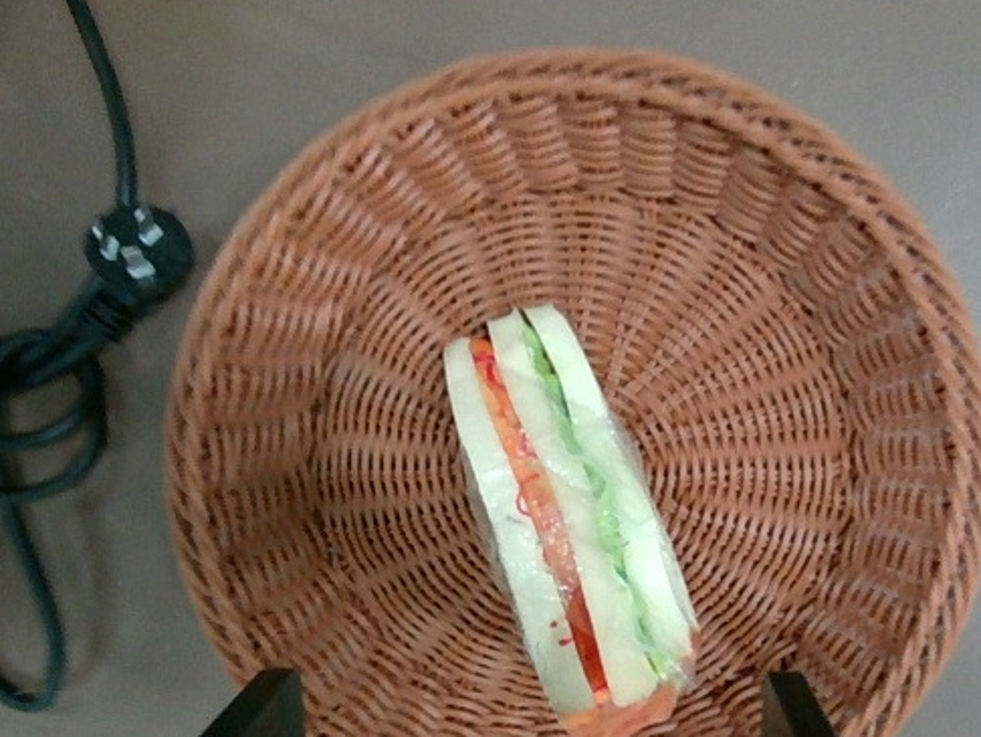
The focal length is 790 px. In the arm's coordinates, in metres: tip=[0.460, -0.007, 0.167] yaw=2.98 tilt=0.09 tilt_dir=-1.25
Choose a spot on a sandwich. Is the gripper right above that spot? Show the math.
Sandwich: pixel (568, 525)
Where the gripper would land: (561, 606)
Offset right in the image ≈ 0.001 m
Offset up in the image ≈ 0.019 m
Image right, in the arm's axes = (cos(yaw), sin(yaw)) = (cos(2.98), sin(2.98)) = (-0.987, 0.161)
Image up, in the arm's axes = (-sin(yaw), cos(yaw)) = (-0.161, -0.987)
Move = offset right · image right + offset up · image up = 0.001 · (-0.987, 0.161) + 0.019 · (-0.161, -0.987) = (-0.004, -0.019) m
Target = tip + move = (0.460, -0.007) + (-0.004, -0.019) = (0.456, -0.026) m
Distance to move = √((-0.004)² + (-0.019)²) = 0.019 m
Lined up (within 0.02 m)? 0.019 < 0.02, so yes
